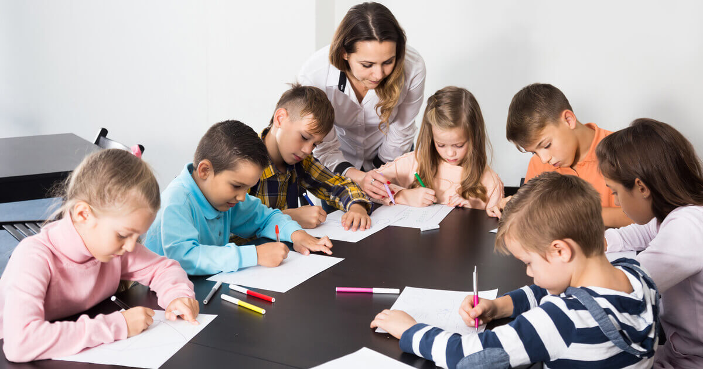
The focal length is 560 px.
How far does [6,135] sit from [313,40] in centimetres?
233

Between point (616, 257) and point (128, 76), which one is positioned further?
point (128, 76)

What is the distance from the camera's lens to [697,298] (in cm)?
128

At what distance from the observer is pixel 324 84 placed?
7.18 ft

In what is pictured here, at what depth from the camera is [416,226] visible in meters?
1.74

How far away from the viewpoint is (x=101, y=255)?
3.34ft

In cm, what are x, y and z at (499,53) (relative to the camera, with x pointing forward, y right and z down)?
(302, 80, -71)

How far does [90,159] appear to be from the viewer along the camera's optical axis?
3.31 ft

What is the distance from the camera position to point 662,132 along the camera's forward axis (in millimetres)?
1315

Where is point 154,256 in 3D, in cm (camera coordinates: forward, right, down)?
(118, -42, 15)

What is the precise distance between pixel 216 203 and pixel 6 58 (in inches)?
129

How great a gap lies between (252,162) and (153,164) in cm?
286

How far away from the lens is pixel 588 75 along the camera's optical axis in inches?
111

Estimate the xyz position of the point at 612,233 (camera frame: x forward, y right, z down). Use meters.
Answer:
(1.60, 0.75, 0.14)

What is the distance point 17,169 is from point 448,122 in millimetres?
1674

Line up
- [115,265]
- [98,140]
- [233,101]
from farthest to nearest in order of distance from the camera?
1. [233,101]
2. [98,140]
3. [115,265]

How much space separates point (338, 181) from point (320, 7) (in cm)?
169

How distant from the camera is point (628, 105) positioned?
2.75 metres

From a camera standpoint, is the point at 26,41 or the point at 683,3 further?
the point at 26,41

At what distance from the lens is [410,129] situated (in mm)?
2414

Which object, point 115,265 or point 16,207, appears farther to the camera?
point 16,207

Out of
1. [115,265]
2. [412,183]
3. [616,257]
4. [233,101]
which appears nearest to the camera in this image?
[115,265]

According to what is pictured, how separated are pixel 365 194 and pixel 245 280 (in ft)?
2.84
